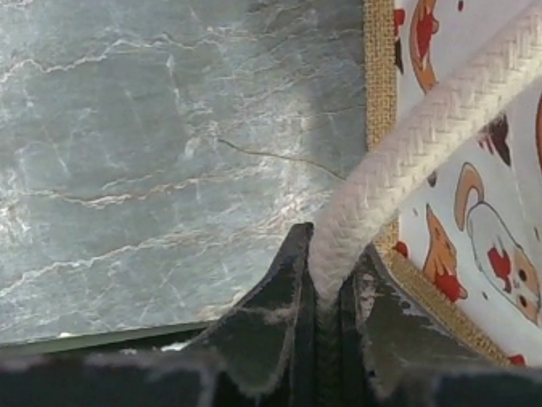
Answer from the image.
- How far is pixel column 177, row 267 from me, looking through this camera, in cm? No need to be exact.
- ~28 cm
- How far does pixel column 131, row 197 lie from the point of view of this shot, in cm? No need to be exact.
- ~26 cm
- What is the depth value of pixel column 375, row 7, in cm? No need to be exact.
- ~25 cm
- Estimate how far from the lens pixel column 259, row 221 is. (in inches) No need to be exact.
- ~11 in
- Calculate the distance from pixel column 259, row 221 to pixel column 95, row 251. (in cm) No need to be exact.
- ~7 cm
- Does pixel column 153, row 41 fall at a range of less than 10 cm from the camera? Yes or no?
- No
